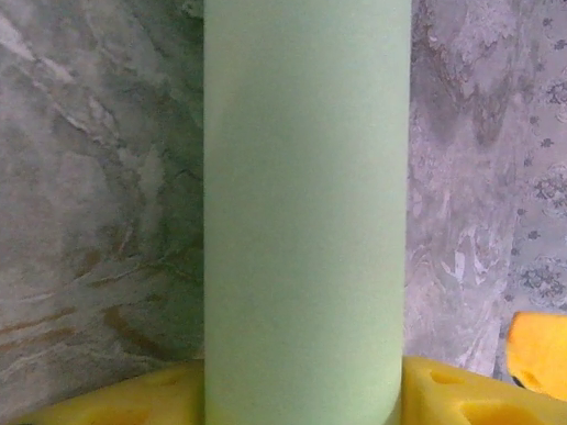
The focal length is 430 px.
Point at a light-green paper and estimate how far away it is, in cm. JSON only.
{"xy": [309, 31], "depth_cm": 5.8}
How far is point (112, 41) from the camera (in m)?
0.073
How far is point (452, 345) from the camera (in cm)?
31.3
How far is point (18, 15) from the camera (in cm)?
6.1
